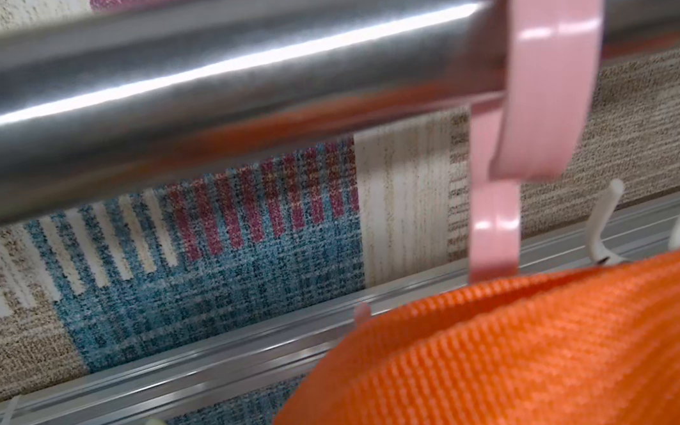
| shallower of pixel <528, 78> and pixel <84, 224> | pixel <528, 78> |
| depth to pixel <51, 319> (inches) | 10.0 |
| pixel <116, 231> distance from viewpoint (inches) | 9.9 |
